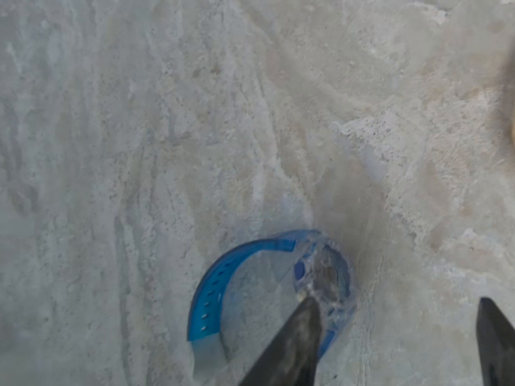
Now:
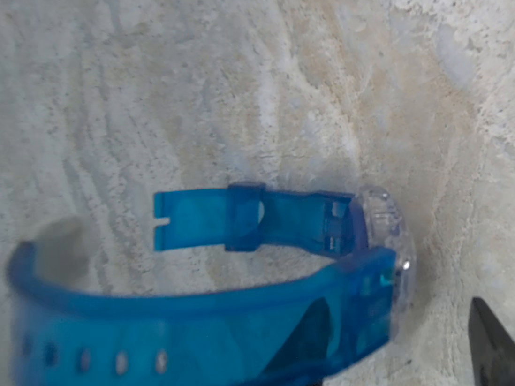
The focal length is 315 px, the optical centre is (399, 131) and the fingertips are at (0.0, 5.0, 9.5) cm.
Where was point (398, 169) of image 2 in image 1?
[336, 232]
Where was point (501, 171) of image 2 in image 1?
[399, 236]
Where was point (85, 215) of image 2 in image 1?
[121, 257]
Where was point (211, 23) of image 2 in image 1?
[231, 135]
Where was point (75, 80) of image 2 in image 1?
[136, 164]
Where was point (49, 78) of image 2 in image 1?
[120, 161]
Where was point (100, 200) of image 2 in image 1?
[134, 247]
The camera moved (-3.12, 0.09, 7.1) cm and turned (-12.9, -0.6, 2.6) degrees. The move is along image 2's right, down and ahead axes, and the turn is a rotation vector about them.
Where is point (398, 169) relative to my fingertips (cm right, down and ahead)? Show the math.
In image 1: (336, 232)
Lens distortion: small
With the camera's turn undone = (336, 232) rotated by (12.9, 0.6, -2.6) degrees = (345, 160)
Shift in x = 345 - 398 = -53 px
Pixels from centre = 345 - 399 = -54 px
Depth = (focal length * move right - pixels from centre * move ahead) / shift = (315 * (-3.12) - (-54) * 7.1) / (-53) = (-982.8 - (-383.4)) / (-53) = -599.4 / (-53) = 11.3 cm
Right of the camera = (x - centre x) * depth / focal length = (398 - 399) * 11.3 / 315 = 0.0 cm
Down from the camera = (y - centre y) * depth / focal length = (169 - 131) * 11.3 / 315 = 1.4 cm
Offset = (right, down, depth) - fingertips = (0.0, 1.4, 11.3) - (0.0, 5.0, 9.5) = (0.0, -3.6, 1.8) cm
Between the fingers? no
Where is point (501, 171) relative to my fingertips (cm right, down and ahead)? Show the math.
In image 1: (399, 236)
Lens distortion: small
With the camera's turn undone = (399, 236) rotated by (12.9, 0.6, -2.6) degrees = (405, 161)
Shift in x = 405 - 501 = -96 px
Pixels from centre = 405 - 399 = 6 px
Depth = (focal length * move right - pixels from centre * move ahead) / shift = (315 * (-3.12) - 6 * 7.1) / (-96) = (-982.8 - 42.6) / (-96) = -1025.4 / (-96) = 10.7 cm
Right of the camera = (x - centre x) * depth / focal length = (501 - 399) * 10.7 / 315 = 3.5 cm
Down from the camera = (y - centre y) * depth / focal length = (171 - 131) * 10.7 / 315 = 1.4 cm
Offset = (right, down, depth) - fingertips = (3.5, 1.4, 10.7) - (0.0, 5.0, 9.5) = (3.5, -3.6, 1.2) cm
Between the fingers? no
